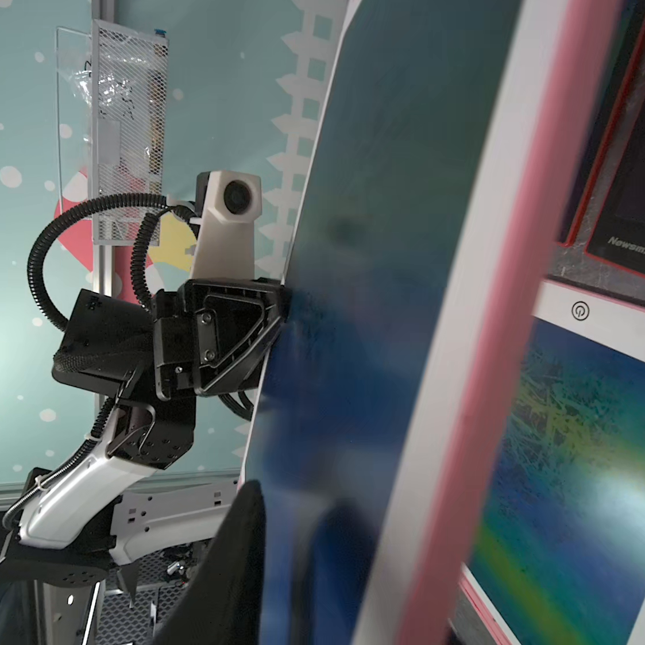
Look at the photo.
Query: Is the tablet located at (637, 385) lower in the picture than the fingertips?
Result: No.
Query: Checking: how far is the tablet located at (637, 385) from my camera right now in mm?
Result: Its depth is about 241 millimetres.
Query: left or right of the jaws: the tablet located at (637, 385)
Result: Pretty sure it's right.
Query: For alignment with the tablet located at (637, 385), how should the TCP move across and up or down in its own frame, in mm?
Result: Move the gripper 204 millimetres to the right and 69 millimetres down.
